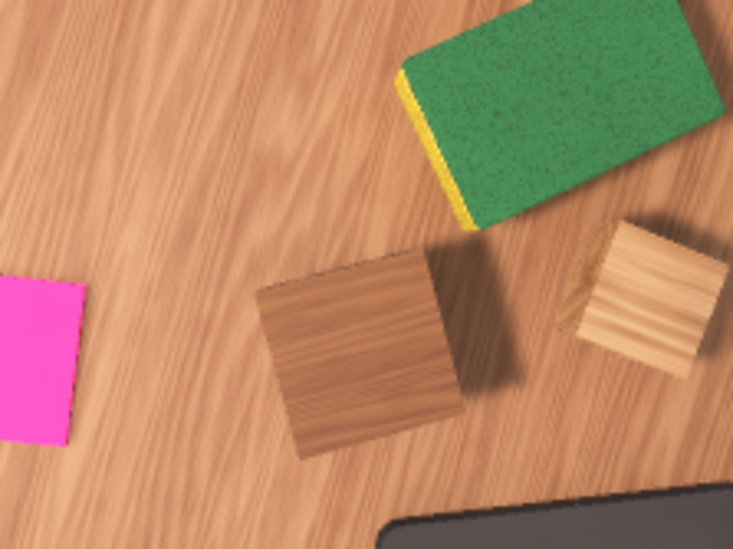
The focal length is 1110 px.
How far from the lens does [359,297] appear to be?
360 mm

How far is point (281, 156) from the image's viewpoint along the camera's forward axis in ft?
1.359

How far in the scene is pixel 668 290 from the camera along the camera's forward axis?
37.9 cm

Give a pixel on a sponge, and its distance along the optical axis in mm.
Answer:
(560,90), 380 mm

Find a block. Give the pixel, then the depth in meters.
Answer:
(359, 353), 0.360 meters

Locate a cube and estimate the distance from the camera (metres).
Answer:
(639, 297), 0.378 metres

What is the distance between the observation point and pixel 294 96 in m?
0.414
